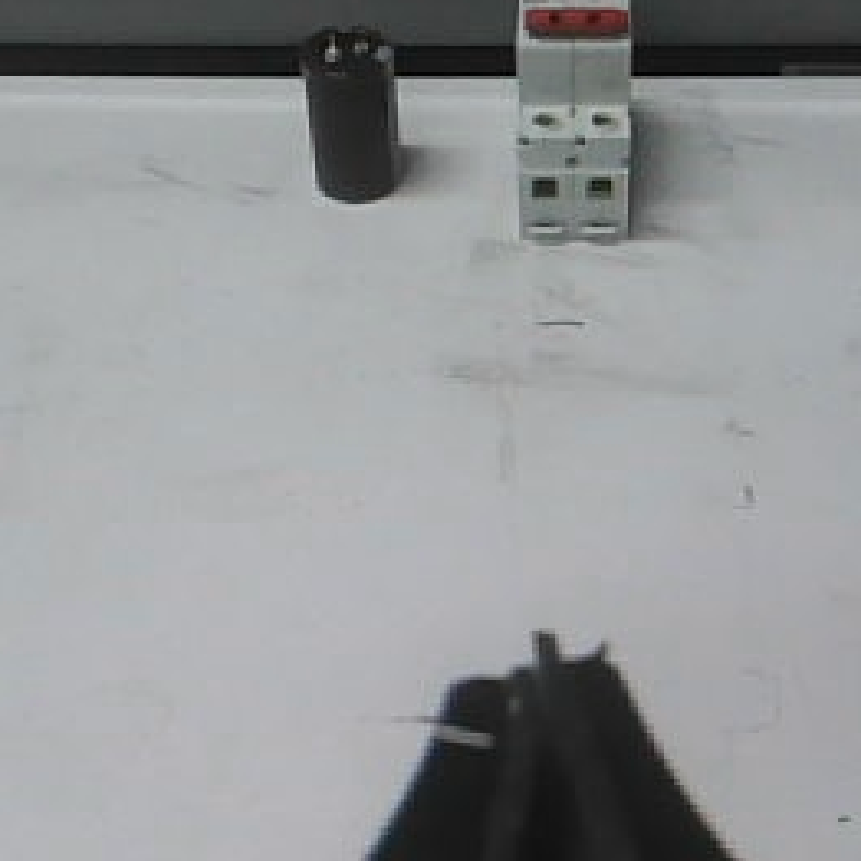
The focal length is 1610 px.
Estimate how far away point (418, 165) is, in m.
0.55
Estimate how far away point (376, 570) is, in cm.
42.5
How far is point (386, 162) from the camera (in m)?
0.53
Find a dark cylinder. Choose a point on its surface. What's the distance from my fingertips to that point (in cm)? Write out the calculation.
Where the fingertips would meet: pixel (553, 797), depth ≈ 11.7 cm
Dark cylinder: pixel (349, 93), depth ≈ 50.8 cm
Ahead = object depth - fingertip depth = 50.8 - 11.7 = 39.1 cm
Right of the fingertips ≈ -5.4 cm
Down from the fingertips ≈ -11.3 cm
Straight-line distance = √(ahead² + right² + down²) = √(39.1² + (-5.4)² + (-11.3)²) = 41.1 cm
